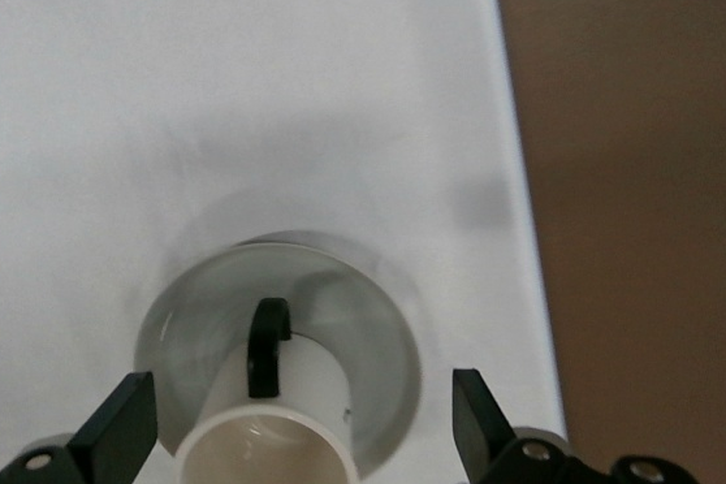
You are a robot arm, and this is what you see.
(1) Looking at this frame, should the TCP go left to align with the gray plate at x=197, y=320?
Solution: Yes
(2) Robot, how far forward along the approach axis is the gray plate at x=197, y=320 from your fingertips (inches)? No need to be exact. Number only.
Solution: 6
